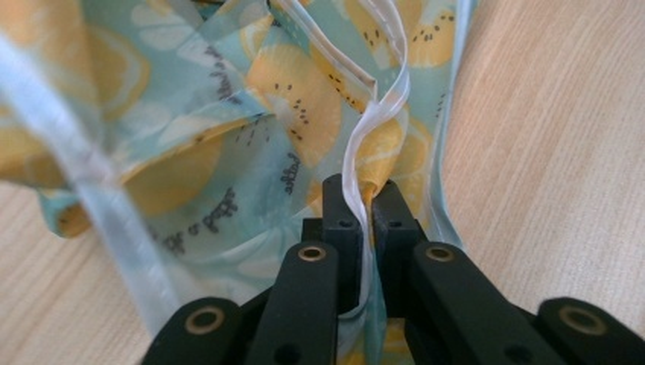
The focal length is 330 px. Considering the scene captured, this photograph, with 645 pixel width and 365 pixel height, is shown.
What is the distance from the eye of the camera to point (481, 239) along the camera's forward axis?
0.390 feet

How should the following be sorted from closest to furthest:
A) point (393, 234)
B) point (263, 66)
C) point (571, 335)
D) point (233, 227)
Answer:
point (571, 335) → point (393, 234) → point (233, 227) → point (263, 66)

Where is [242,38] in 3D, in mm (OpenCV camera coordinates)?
(-31, -55, 125)

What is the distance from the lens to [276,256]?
0.100 meters

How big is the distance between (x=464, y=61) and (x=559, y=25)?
5.4 centimetres

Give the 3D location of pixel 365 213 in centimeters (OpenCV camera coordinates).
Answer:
(1.2, 0.8, 9.0)

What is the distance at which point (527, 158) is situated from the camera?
127 mm

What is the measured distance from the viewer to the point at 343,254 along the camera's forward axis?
3.21 inches

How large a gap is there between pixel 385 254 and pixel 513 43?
12.1cm

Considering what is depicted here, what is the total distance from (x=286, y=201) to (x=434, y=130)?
0.055 m

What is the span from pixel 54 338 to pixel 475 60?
19.1cm

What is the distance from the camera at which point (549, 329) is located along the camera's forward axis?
0.056m

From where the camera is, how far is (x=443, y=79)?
0.380 feet

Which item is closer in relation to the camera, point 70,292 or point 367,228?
point 367,228

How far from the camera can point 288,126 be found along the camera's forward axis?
0.115 metres

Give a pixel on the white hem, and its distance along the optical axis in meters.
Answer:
(350, 177), 0.094 meters

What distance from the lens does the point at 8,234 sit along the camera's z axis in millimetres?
128

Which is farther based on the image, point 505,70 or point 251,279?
point 505,70
